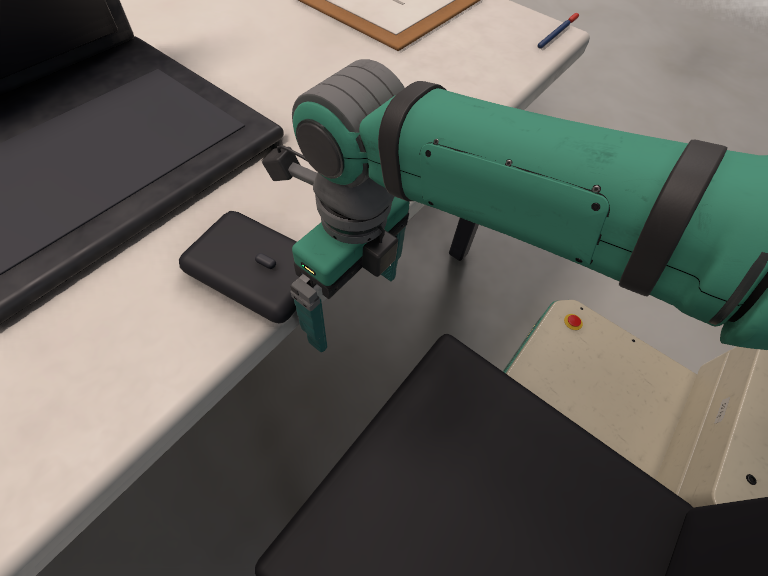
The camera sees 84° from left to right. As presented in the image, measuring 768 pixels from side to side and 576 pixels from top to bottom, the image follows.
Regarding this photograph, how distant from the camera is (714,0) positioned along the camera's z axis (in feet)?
8.803

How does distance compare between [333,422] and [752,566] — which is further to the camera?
[333,422]

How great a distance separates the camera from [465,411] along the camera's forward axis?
70.5cm

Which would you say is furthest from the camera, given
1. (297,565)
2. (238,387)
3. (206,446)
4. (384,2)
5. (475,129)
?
(238,387)

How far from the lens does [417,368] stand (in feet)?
2.442

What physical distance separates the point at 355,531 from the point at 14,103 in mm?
777

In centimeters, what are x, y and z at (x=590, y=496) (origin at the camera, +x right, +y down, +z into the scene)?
(31.4, 31.7, 64.7)

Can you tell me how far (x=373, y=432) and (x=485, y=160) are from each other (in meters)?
0.540

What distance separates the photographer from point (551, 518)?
627 mm

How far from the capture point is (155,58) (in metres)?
0.684

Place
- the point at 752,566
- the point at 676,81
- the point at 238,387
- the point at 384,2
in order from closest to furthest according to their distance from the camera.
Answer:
1. the point at 752,566
2. the point at 384,2
3. the point at 238,387
4. the point at 676,81

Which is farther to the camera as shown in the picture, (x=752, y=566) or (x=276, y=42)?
(x=276, y=42)

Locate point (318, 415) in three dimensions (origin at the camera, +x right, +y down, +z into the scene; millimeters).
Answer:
(-177, 345, 1150)

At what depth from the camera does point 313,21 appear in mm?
818

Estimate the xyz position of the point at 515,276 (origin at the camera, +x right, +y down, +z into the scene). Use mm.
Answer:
(445, -39, 1439)

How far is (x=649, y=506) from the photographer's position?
0.645 meters

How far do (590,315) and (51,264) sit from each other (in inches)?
44.05

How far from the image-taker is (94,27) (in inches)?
25.46

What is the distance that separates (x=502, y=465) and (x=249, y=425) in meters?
0.716

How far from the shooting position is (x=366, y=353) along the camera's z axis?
125.5cm

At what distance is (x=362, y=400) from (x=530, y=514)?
0.617 meters

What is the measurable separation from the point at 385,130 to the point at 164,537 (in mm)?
1105
